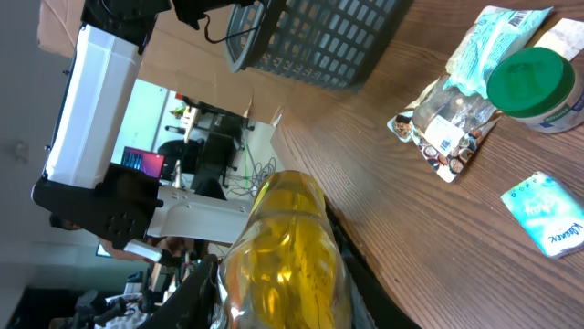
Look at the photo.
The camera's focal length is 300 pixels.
Pick the nearer of point (120,244) and point (300,291). Answer in a sentence.
Answer: Between point (120,244) and point (300,291), the lens is nearest to point (300,291).
what is distance of point (420,182) to the camera
I need it in m. Answer in a sentence.
Answer: Point (420,182) lies at roughly 0.465 meters from the camera.
Point (388,190) or point (41,230), farther from camera? Answer in a sentence.
Answer: As for point (388,190) and point (41,230), the farther away is point (41,230).
Distance of point (393,193) from the lens (m)? Answer in a sentence.
Answer: Point (393,193) sits 0.505 meters from the camera.
Along the viewing direction, how far away is point (339,54) (m)? Answer in a sentence.
Answer: From the viewpoint of this photo, point (339,54) is 0.584 meters away.
